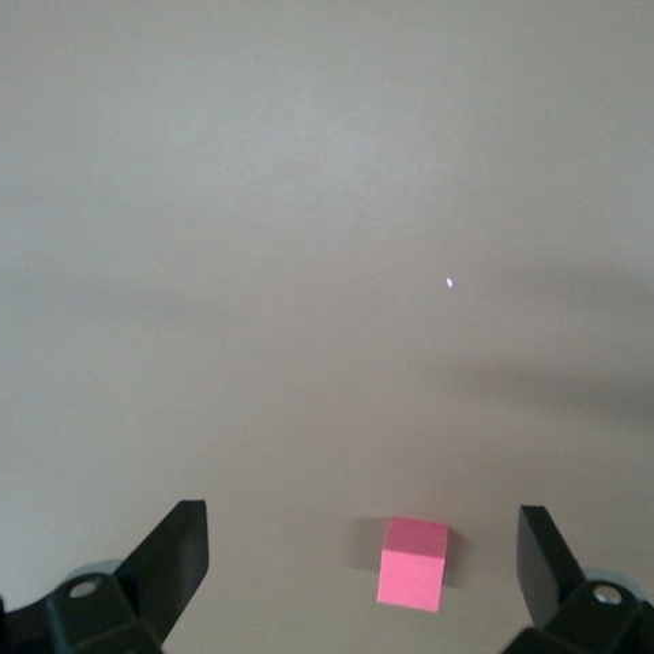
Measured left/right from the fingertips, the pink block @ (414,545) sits twenty-eight millimetres right.
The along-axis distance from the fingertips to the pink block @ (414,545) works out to three hundred thirty-eight millimetres.
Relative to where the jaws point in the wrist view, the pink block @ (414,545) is one hundred seventy-seven millimetres down.
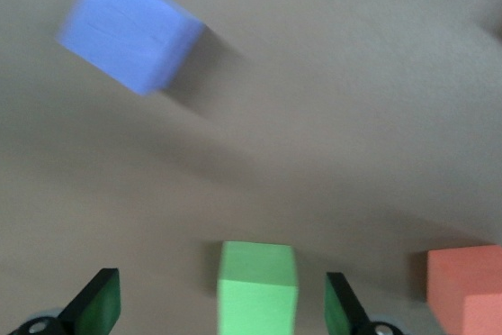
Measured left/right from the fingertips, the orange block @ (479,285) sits one hundred eighty-four millimetres right.
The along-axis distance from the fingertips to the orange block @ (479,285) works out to ninety millimetres.
